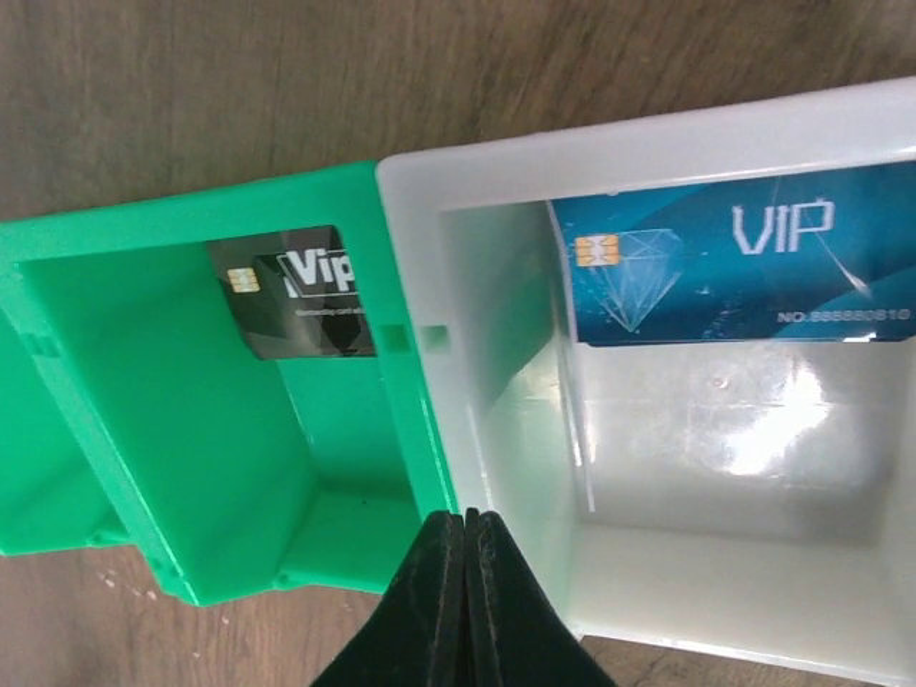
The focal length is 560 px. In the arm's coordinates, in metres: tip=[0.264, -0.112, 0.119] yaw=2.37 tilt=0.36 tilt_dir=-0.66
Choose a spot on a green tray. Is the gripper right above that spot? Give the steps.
Green tray: pixel (255, 475)
Spot straight below the gripper: (565, 335)
Gap right in the image ≈ -0.116 m
Gap up in the image ≈ -0.075 m
Image right, in the arm's axes = (cos(yaw), sin(yaw)) = (cos(2.37), sin(2.37)) = (-0.717, 0.697)
Image up, in the arm's axes = (-sin(yaw), cos(yaw)) = (-0.697, -0.717)
Move = gap right × image right + gap up × image up = -0.116 × (-0.717, 0.697) + (-0.075) × (-0.697, -0.717) = (0.135, -0.027) m
New position = tip + move = (0.264, -0.112) + (0.135, -0.027) = (0.399, -0.139) m
Length of the move = √(0.135² + (-0.027)²) = 0.138 m
Lined up (within 0.02 m)? 0.138 ≥ 0.02, so no
